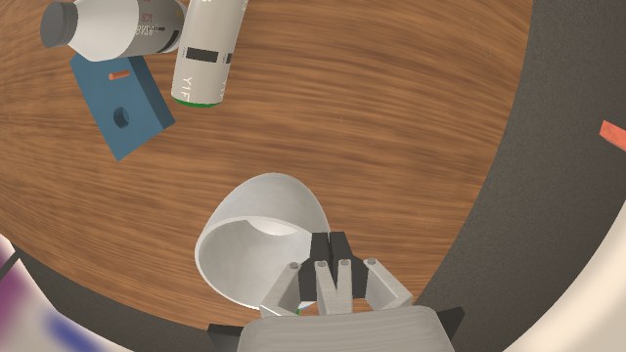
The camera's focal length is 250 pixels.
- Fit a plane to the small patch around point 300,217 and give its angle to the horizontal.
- 89 deg
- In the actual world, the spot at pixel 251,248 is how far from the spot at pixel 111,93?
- 25.9 cm
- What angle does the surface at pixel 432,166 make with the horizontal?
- 0 deg
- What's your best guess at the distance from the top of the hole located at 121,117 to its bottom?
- 1.9 cm
